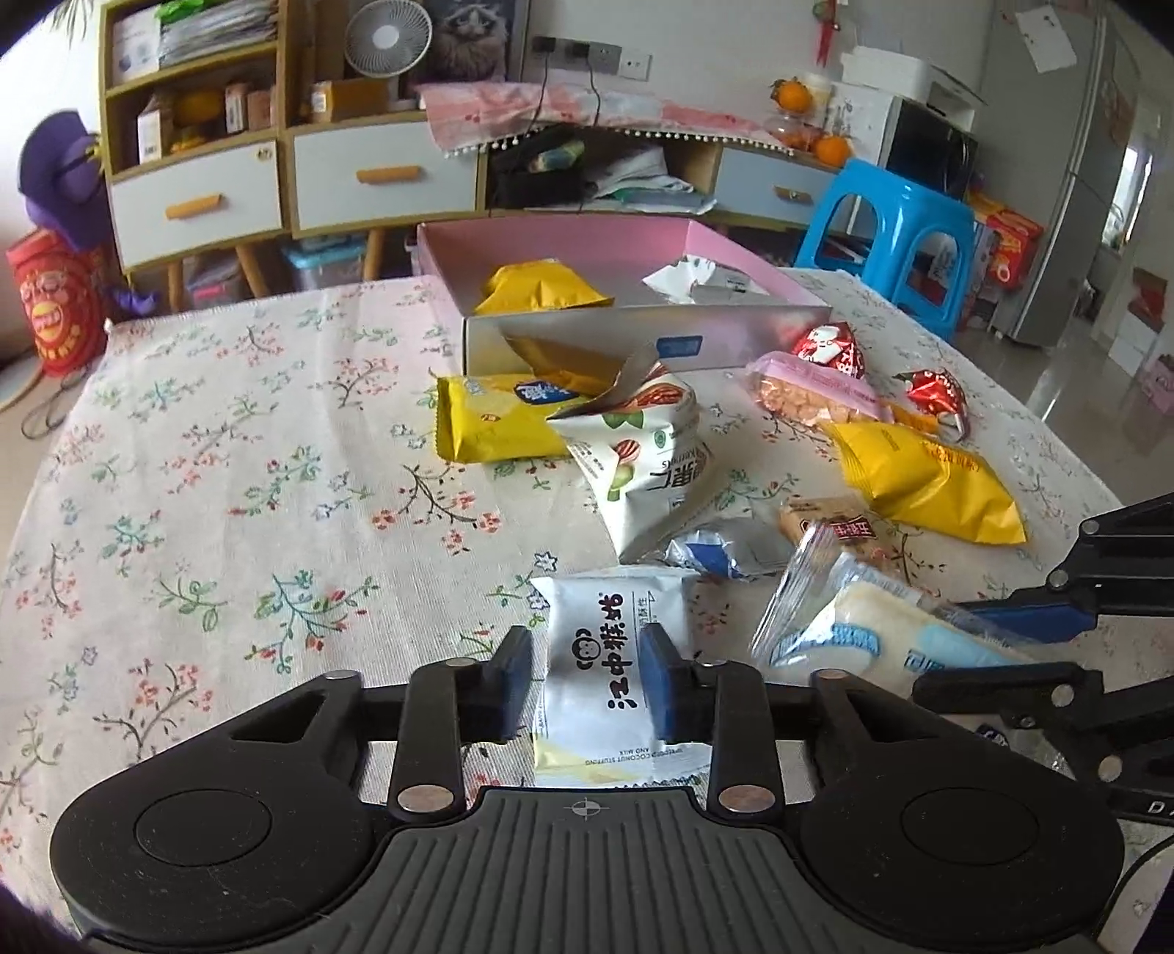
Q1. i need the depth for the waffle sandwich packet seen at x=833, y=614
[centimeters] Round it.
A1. 15

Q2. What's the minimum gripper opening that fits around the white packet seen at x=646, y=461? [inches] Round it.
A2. 2

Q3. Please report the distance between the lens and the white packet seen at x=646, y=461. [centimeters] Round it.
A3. 20

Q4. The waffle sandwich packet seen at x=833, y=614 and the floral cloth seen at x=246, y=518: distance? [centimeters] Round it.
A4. 23

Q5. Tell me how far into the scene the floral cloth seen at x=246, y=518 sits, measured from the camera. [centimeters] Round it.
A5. 21

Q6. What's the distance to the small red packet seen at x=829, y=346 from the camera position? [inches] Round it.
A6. 13

